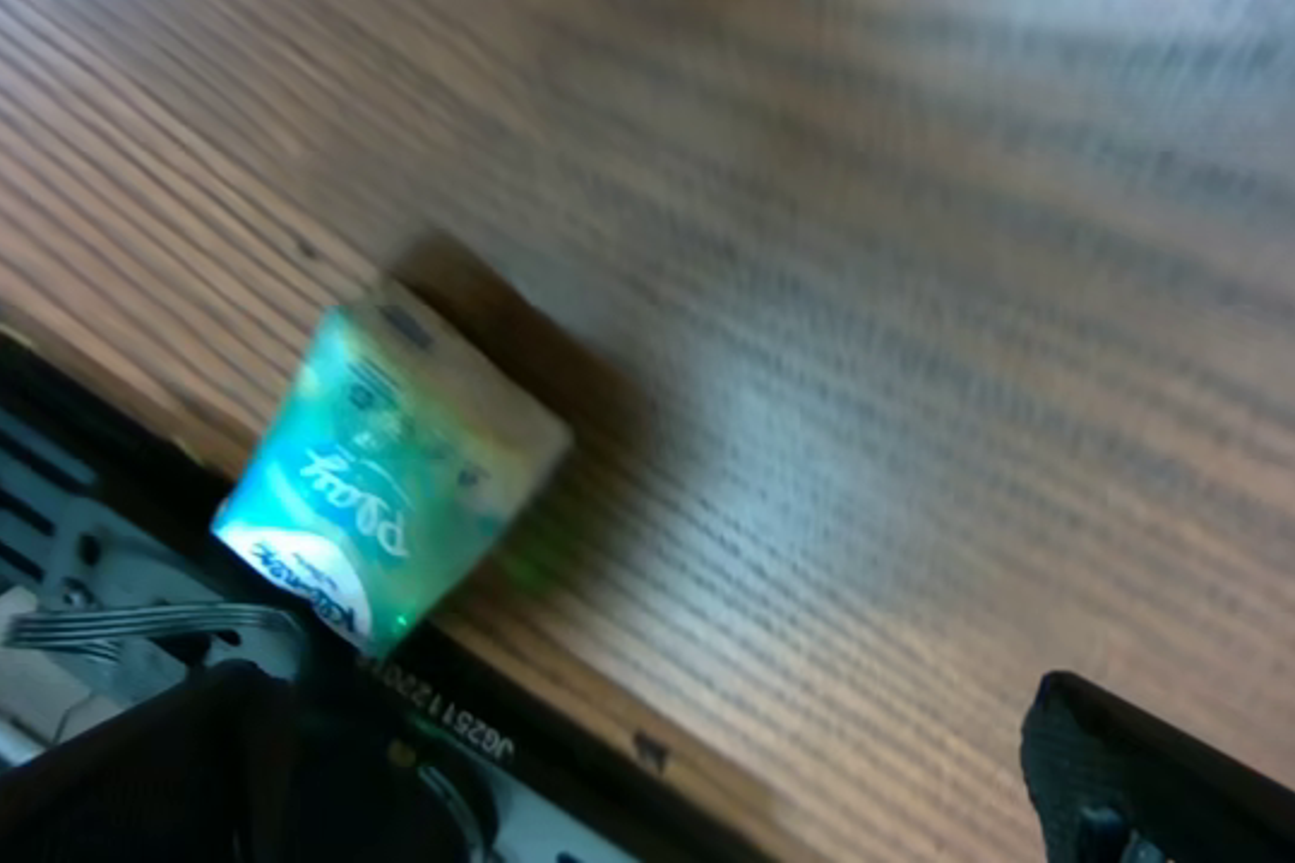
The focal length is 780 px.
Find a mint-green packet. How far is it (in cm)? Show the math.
Location: (409, 453)
Edges: (289, 395), (482, 554)
Apparent size = sqrt((482 - 289)**2 + (554 - 395)**2) = 250 px
Actual size ~ 4.9 cm
Depth = focal length * actual size / apparent size = 780 * 4.9 / 250 = 15.3 cm
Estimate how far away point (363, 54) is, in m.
0.147
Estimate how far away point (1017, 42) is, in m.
0.121
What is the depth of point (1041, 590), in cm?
16.2
